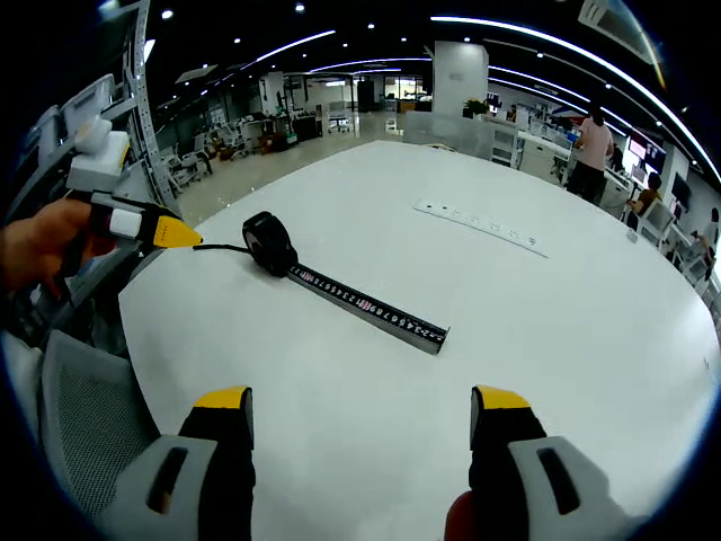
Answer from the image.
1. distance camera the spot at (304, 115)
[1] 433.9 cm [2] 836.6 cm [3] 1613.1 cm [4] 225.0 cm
1
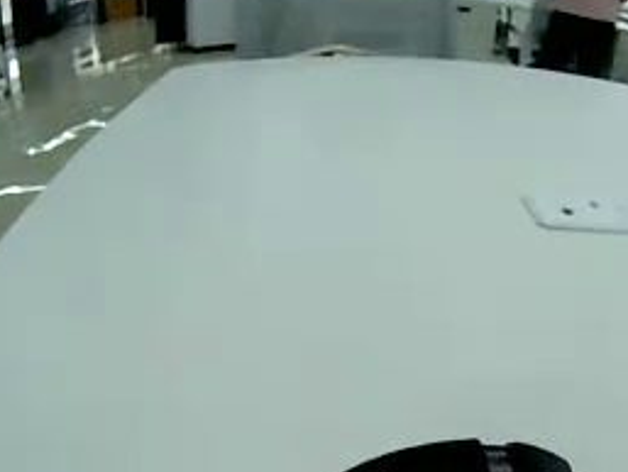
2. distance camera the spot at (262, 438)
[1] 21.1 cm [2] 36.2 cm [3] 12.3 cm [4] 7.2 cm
1
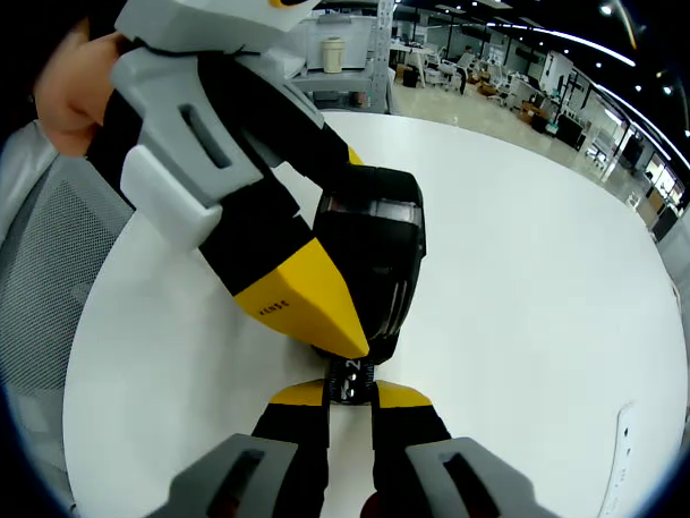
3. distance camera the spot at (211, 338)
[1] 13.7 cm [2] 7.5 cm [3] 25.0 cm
1
